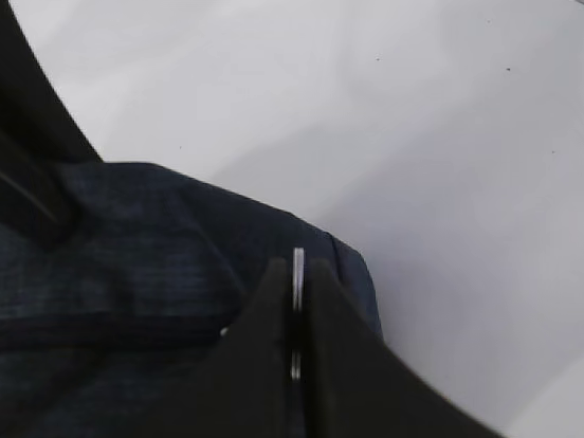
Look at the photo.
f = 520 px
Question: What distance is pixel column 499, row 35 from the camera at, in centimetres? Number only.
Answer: 30.5

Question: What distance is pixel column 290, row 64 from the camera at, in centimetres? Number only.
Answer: 36.0

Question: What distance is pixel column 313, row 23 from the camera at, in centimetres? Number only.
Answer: 36.6

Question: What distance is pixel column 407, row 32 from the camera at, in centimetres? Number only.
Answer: 33.1

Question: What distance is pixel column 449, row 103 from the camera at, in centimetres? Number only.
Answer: 30.1

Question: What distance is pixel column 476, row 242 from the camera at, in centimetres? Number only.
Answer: 26.5

